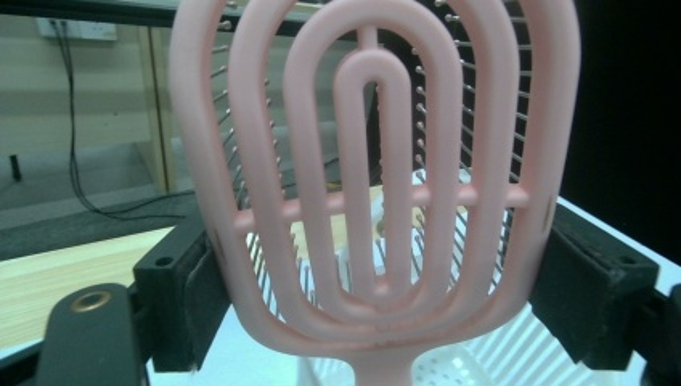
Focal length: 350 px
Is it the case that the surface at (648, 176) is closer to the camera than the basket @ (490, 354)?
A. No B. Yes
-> A
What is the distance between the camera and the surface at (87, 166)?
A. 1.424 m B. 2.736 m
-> A
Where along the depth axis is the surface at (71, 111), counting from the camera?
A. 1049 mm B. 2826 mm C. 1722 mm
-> A
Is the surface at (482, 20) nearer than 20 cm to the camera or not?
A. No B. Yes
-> B
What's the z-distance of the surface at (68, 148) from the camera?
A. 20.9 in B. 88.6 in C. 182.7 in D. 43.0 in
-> D
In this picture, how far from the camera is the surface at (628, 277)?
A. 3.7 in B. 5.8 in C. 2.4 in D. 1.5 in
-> C
